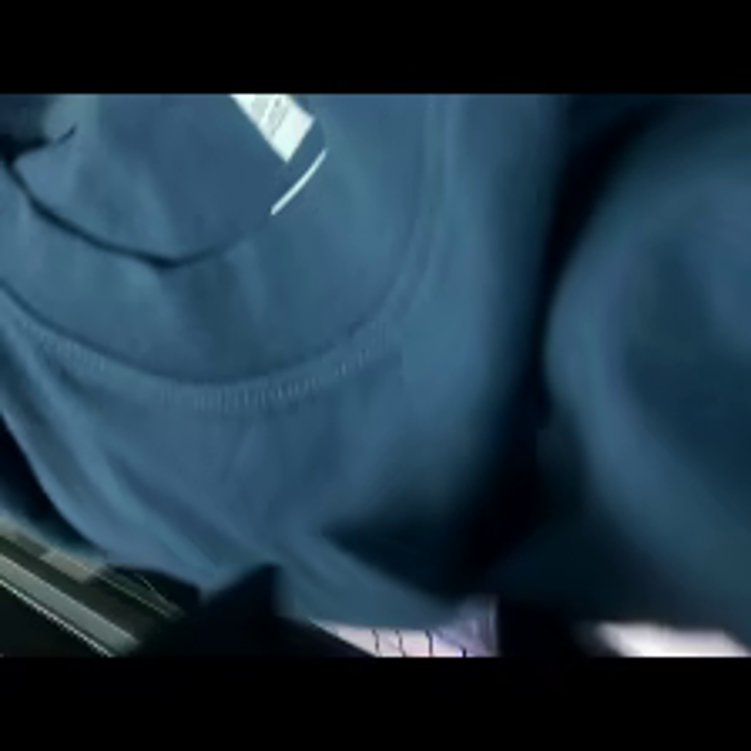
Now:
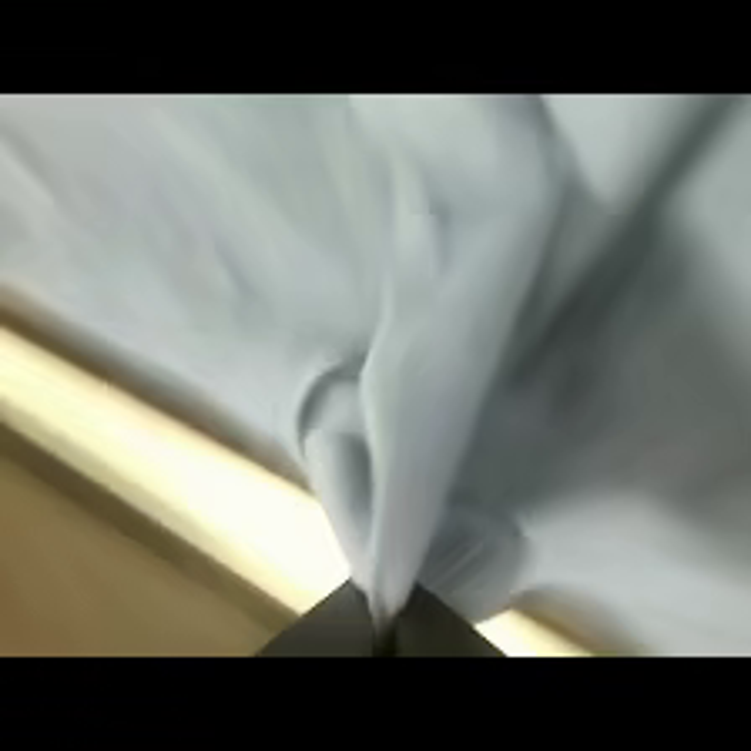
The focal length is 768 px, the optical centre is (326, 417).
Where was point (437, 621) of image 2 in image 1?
on the gripper
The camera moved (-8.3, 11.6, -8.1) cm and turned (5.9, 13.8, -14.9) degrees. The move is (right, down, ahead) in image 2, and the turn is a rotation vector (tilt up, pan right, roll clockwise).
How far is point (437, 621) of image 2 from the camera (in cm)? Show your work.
In image 1: it moves with the camera, so can't triangulate
Depth by eye ≈ 12.8 cm
